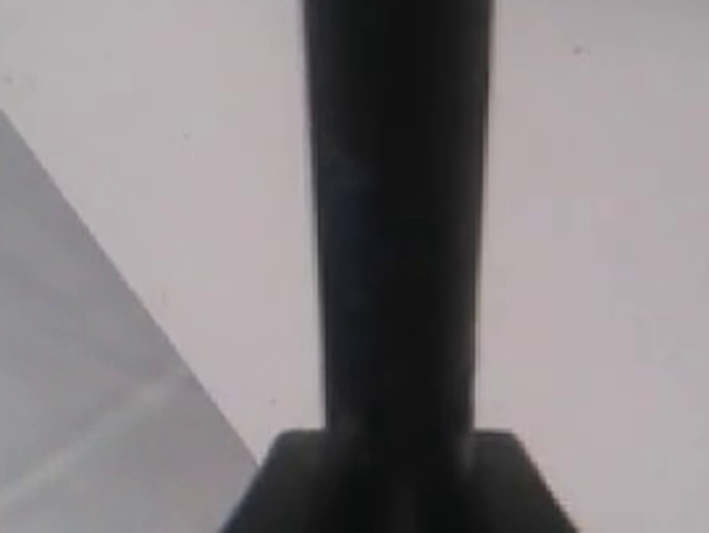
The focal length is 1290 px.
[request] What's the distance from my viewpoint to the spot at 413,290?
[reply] It's about 3.5 in away.
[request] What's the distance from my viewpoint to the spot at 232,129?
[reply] It's about 9.0 in away.
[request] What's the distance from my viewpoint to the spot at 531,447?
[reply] It's about 9.6 in away.
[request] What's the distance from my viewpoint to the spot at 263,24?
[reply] It's about 7.7 in away.
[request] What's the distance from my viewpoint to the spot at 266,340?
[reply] It's about 11.8 in away.
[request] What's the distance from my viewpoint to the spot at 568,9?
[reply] It's about 5.8 in away.
